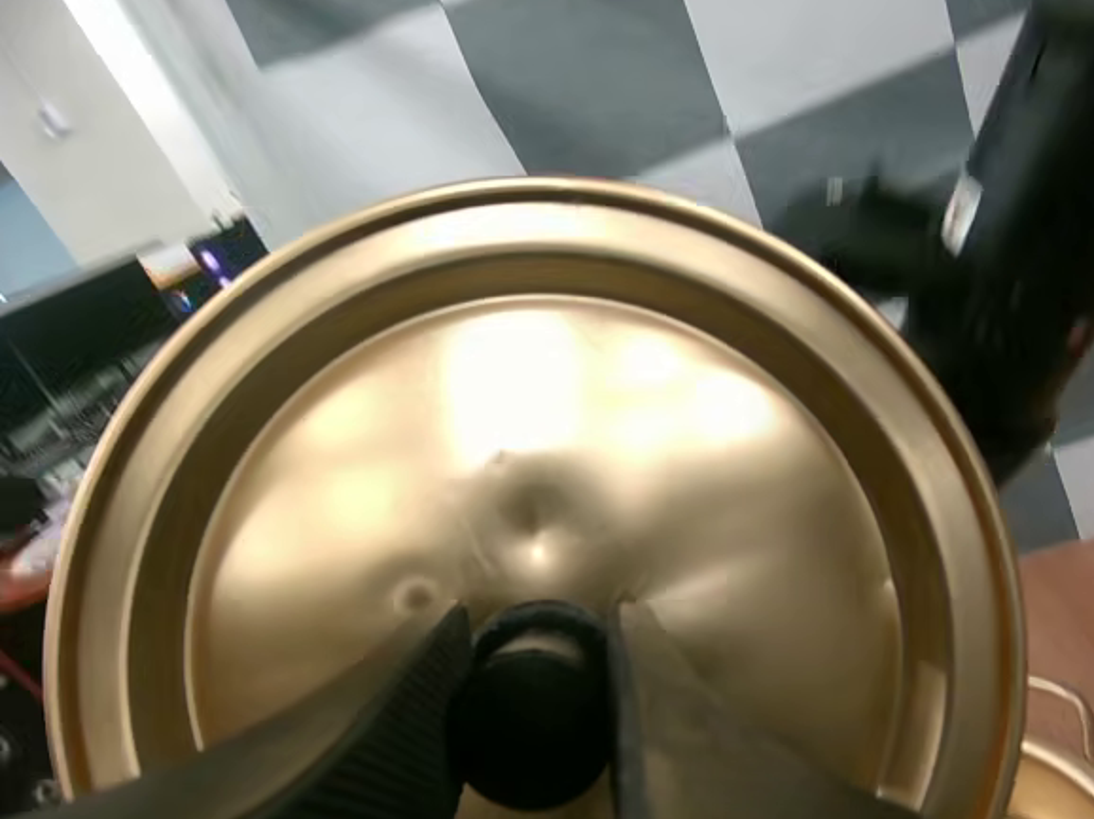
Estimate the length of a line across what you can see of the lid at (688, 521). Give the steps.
Physical size ~ 17.7 cm
Edge pixels: (93, 464), (1011, 553)
Apparent size = sqrt((1011 - 93)**2 + (553 - 464)**2) = 922 px
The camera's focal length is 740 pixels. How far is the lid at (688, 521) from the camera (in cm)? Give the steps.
Depth = focal length * physical size / apparent size = 740 * 17.7 / 922 = 14.2 cm
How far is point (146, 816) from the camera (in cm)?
5.8
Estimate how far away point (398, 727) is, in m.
0.088
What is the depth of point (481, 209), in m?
0.147
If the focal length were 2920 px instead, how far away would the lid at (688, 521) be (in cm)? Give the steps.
Depth = focal length * physical size / apparent size = 2920 * 17.7 / 922 = 56.1 cm
